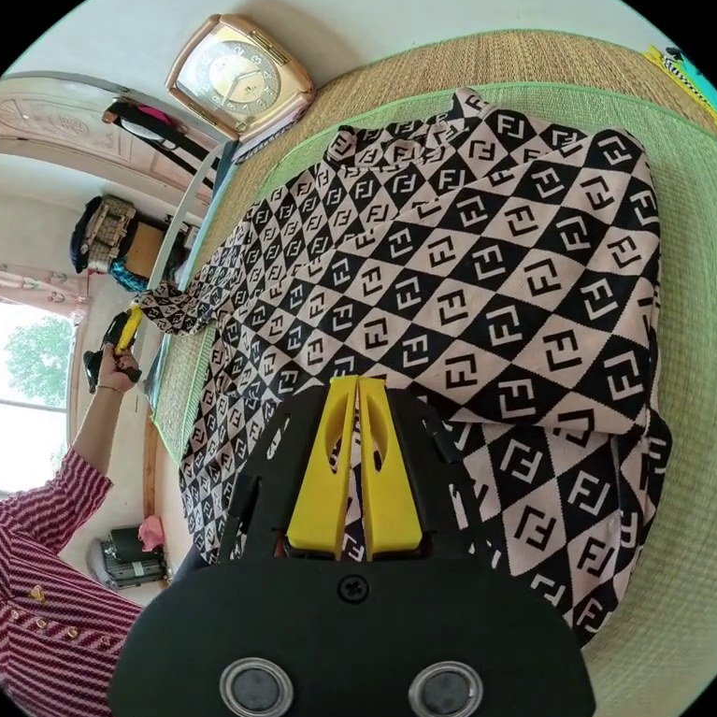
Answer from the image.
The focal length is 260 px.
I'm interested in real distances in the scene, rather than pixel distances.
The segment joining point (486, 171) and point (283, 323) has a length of 26 centimeters.
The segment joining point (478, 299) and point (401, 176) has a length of 17 centimeters.
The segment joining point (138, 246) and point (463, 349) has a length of 224 centimeters.
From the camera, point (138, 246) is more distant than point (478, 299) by 125 centimeters.
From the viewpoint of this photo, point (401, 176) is 24 centimeters away.
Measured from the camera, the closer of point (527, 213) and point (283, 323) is point (527, 213).
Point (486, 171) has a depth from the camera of 19 centimeters.
